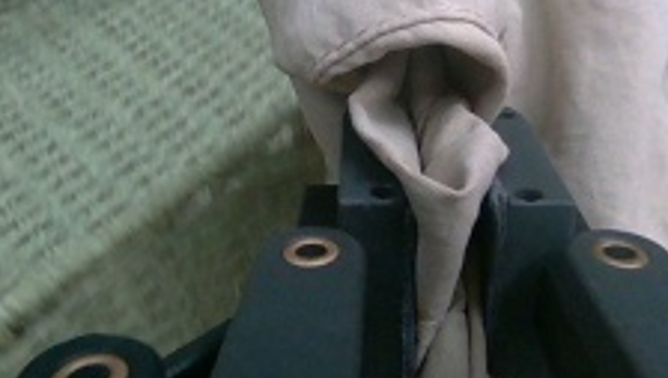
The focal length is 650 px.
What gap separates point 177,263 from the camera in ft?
0.545

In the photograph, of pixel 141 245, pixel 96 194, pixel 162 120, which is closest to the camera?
pixel 141 245

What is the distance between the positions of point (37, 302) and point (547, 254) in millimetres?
105

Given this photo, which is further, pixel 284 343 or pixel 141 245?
pixel 141 245

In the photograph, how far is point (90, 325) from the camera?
15.4 cm

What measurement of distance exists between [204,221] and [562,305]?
0.364ft

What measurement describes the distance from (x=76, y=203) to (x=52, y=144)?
3.9 cm

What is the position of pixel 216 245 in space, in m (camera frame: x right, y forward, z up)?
(-0.031, 0.175, -0.015)

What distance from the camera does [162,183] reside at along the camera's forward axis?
0.300m

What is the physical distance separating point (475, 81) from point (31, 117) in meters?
0.291

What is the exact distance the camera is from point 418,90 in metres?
0.086

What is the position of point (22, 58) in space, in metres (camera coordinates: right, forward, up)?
(-0.165, 0.346, 0.070)

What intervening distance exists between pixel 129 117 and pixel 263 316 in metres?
0.281

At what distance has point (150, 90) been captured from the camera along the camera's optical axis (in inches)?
13.18

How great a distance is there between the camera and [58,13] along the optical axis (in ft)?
1.210

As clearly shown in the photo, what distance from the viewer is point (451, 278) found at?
83 millimetres

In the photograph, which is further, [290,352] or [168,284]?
[168,284]

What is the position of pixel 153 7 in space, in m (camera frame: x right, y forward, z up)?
(-0.105, 0.374, 0.106)

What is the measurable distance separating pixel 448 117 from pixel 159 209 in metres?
0.086

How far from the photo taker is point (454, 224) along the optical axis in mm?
79

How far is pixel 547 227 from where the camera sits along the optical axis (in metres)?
0.075

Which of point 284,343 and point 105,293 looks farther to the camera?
point 105,293

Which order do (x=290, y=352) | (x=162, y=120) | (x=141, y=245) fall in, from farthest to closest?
(x=162, y=120) → (x=141, y=245) → (x=290, y=352)
